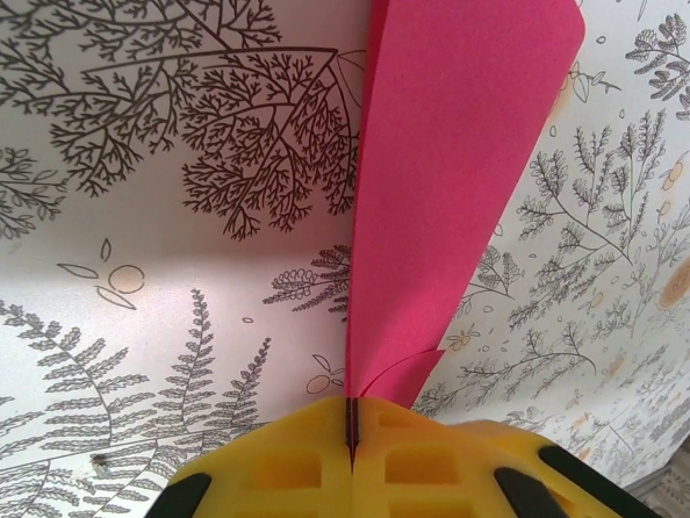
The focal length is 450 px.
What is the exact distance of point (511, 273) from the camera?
17.7 centimetres

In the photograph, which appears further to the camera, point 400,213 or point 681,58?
point 681,58

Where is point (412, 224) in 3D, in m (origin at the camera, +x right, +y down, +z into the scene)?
(0.020, -0.010, 0.131)

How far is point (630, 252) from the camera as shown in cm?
22.4

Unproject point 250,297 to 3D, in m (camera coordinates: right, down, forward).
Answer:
(-0.025, 0.010, 0.119)

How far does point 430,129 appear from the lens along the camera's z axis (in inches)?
4.62

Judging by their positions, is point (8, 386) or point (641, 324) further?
point (641, 324)

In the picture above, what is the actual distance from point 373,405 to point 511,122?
3.70 inches

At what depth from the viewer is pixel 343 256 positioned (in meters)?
0.13

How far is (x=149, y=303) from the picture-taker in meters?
0.10

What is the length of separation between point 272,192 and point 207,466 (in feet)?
0.20

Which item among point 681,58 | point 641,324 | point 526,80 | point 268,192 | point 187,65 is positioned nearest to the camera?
point 187,65

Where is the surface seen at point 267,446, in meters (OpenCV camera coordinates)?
(-0.012, 0.029, 0.071)

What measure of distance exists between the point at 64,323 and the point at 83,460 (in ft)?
0.14

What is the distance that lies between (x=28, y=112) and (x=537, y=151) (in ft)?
0.46

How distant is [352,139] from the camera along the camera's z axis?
4.39 inches

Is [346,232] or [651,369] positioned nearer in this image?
[346,232]

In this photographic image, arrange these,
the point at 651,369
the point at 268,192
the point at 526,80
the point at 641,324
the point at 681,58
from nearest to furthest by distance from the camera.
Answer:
the point at 268,192
the point at 526,80
the point at 681,58
the point at 641,324
the point at 651,369

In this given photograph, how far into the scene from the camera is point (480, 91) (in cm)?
12.0

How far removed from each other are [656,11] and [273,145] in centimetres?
13.9

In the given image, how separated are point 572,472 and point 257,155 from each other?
115 millimetres

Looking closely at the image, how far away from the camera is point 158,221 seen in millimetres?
97

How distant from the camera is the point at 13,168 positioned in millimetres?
79
